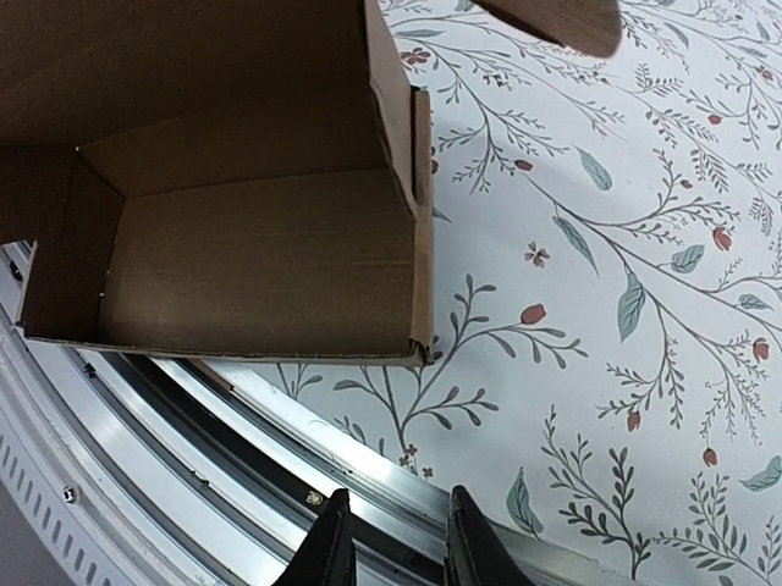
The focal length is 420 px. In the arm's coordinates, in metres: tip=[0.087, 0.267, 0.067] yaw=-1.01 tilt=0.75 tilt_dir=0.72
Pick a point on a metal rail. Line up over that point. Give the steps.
Metal rail: at (182, 414)
Going straight down, the gripper lands at: (419, 474)
Error right in the image ~ -0.106 m
Error up in the image ~ 0.021 m
Image right, in the arm's axes = (cos(yaw), sin(yaw)) = (cos(-1.01), sin(-1.01)) = (0.532, -0.847)
Image up, in the arm's axes = (-sin(yaw), cos(yaw)) = (0.847, 0.532)
Move = error right * image right + error up * image up = -0.106 * (0.532, -0.847) + 0.021 * (0.847, 0.532) = (-0.039, 0.101) m
New position = tip + move = (0.087, 0.267) + (-0.039, 0.101) = (0.048, 0.368) m
Length of the move = sqrt((-0.039)**2 + 0.101**2) = 0.108 m
Lined up before the move (within 0.02 m)? 0.108 >= 0.02, so no
